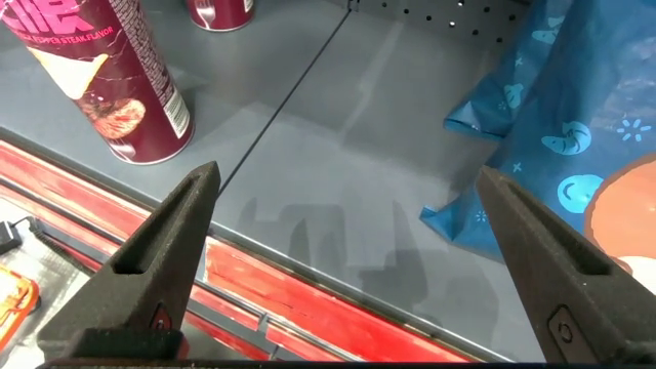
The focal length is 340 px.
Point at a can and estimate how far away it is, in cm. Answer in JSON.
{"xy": [87, 37], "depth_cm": 17.1}
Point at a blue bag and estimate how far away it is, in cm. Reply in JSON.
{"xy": [484, 116], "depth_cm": 28.4}
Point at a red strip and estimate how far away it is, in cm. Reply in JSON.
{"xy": [340, 323], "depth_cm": 22.6}
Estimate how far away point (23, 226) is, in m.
1.14
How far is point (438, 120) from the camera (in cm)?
31.3
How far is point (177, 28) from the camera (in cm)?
36.9
